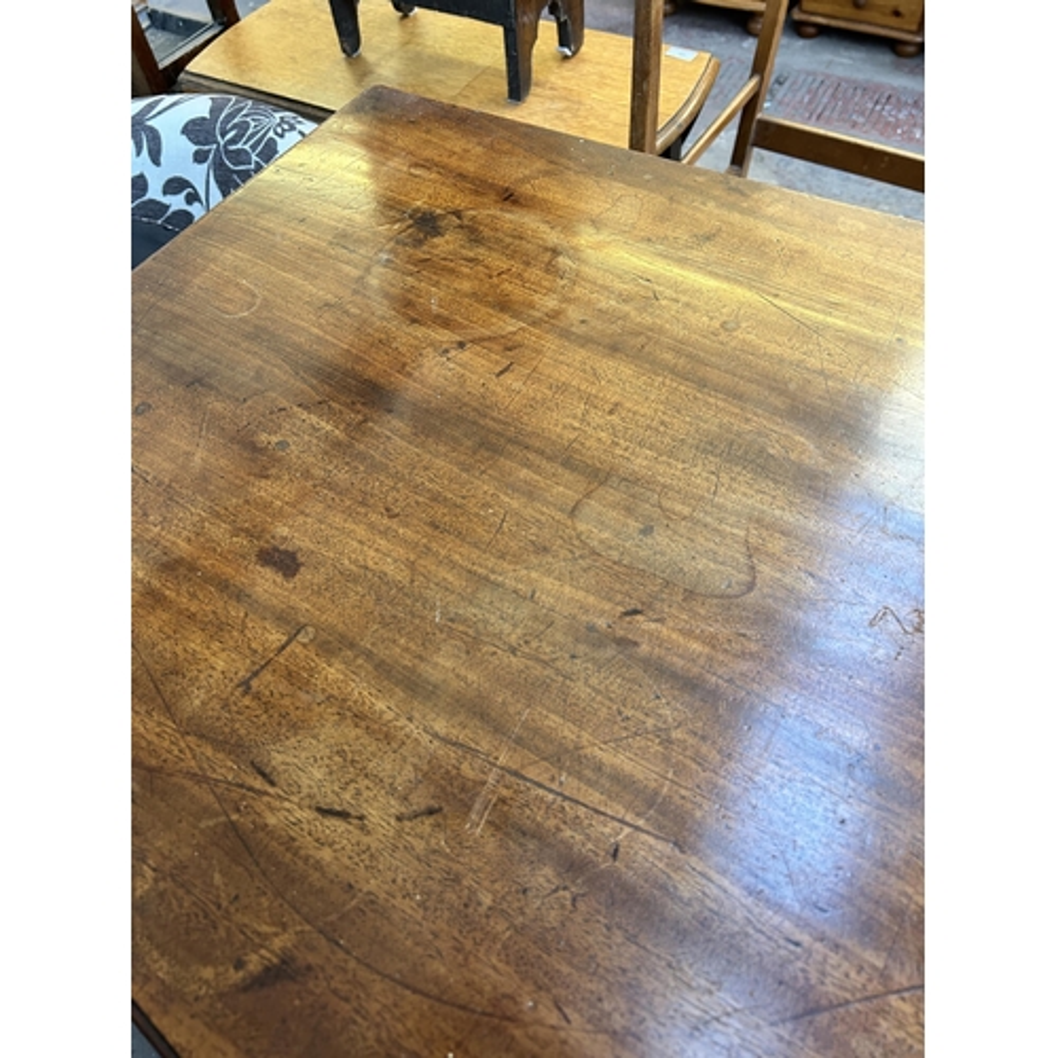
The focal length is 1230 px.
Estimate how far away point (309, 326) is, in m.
1.254
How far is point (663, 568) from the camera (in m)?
1.086
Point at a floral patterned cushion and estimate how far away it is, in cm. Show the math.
Pixel: (197, 157)
Opposite edges: (132, 206), (274, 106)
Apparent size = sqrt((274 - 132)^2 + (206 - 106)^2) = 174 px
Actual size: about 25.0 cm
Depth = focal length * actual size / apparent size = 1230 * 25.0 / 174 = 176.7 cm
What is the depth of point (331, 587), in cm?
109.6
